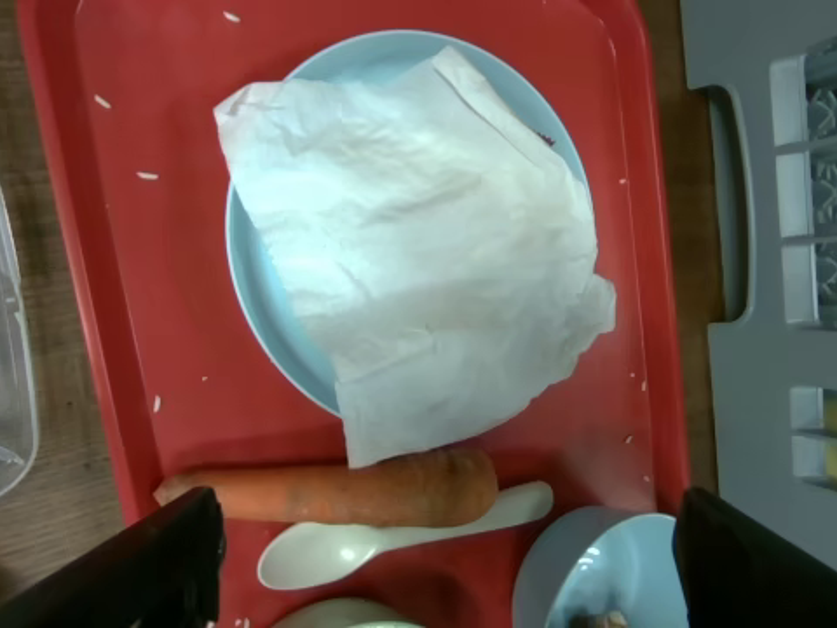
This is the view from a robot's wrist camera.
the napkin at (415, 201) left or right of hand = Left.
the plate at (370, 58) horizontal side vs hand = Left.
L/R of the red tray at (157, 54) w.r.t. gripper = Left.
distance from fingertips to the white spoon at (316, 552) = 0.183m.
Hand cam up/down from the tool axis for the plate at (370, 58) = Up.
forward distance from the fingertips along the gripper's axis to the napkin at (415, 201) = 0.162m.
fingertip plane to the red tray at (157, 54) = 0.177m.
